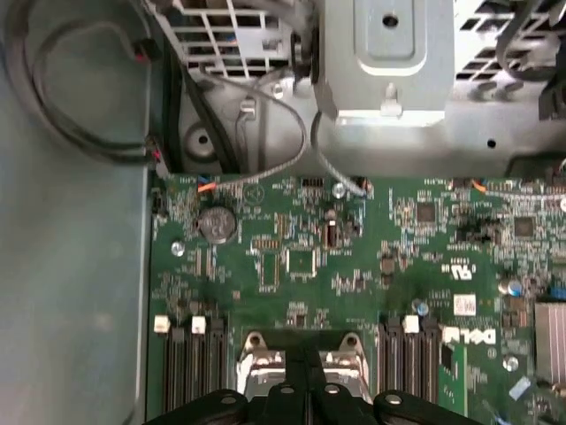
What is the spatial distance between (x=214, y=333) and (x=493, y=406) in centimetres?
16.7

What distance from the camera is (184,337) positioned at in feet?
0.610

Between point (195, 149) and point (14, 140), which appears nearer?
point (14, 140)

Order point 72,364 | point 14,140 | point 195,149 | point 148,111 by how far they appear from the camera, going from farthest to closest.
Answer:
point 195,149 → point 148,111 → point 72,364 → point 14,140

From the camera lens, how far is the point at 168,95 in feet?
0.733

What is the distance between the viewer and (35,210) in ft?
0.379

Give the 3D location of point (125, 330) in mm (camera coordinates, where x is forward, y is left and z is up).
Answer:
(182, 83, -60)

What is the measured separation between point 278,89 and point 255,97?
0.055ft

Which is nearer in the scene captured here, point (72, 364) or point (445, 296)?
point (72, 364)

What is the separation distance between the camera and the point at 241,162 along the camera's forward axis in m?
0.227

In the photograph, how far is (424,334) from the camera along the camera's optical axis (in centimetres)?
19.3

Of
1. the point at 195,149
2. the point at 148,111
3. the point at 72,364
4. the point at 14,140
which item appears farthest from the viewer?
the point at 195,149

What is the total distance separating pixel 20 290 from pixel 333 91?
124 mm

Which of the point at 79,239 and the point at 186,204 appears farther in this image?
the point at 186,204

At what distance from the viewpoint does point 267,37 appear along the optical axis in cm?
17.4

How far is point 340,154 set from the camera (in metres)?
0.224

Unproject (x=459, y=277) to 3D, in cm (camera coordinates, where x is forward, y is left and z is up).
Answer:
(20.5, -10.4, -3.6)

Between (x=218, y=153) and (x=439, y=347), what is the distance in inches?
6.80

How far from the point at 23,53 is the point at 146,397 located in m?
0.183

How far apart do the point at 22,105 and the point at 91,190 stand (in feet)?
0.157

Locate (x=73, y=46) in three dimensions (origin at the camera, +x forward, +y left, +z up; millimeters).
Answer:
(132, 80, 65)

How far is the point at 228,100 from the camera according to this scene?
0.757ft

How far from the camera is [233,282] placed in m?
0.206
